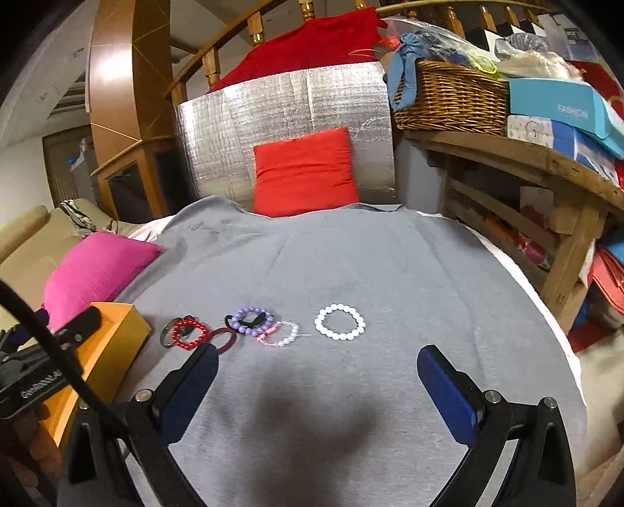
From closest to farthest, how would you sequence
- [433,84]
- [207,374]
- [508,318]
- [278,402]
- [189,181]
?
1. [207,374]
2. [278,402]
3. [508,318]
4. [433,84]
5. [189,181]

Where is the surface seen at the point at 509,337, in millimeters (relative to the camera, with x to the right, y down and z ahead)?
(270, 89, 246)

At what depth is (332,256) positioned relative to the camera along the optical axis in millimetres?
488

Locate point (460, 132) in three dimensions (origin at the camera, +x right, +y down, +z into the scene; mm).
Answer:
(345, -338, 424)

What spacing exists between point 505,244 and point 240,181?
1.13 metres

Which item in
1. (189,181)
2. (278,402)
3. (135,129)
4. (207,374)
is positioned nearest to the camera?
(207,374)

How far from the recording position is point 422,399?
0.21 meters

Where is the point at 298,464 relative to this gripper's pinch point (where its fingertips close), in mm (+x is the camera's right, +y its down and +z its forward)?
(-18, 143, 44)

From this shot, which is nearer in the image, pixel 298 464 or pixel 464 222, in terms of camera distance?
pixel 298 464

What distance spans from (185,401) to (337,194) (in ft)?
2.77

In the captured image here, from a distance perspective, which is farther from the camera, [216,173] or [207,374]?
[216,173]

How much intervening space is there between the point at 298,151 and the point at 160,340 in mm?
838

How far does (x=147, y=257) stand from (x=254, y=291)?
14.85 inches

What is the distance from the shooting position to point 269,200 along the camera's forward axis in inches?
33.89

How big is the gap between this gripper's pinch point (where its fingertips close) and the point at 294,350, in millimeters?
181

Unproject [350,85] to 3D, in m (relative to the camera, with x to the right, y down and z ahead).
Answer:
(0.142, -0.770, 0.748)

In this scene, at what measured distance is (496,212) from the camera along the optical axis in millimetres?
612

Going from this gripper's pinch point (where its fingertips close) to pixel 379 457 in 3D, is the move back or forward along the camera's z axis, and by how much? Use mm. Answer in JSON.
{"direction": "forward", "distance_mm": 39}

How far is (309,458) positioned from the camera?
17.8 cm

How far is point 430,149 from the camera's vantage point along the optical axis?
67.2 centimetres

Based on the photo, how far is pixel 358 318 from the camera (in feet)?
1.08

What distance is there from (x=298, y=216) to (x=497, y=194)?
0.81 meters

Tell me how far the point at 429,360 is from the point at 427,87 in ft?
2.31

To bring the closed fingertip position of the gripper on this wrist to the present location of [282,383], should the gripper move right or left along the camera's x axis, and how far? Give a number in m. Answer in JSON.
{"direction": "left", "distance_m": 0.040}

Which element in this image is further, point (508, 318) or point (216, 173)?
point (216, 173)

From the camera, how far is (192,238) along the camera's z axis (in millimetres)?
646

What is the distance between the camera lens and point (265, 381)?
0.26 m
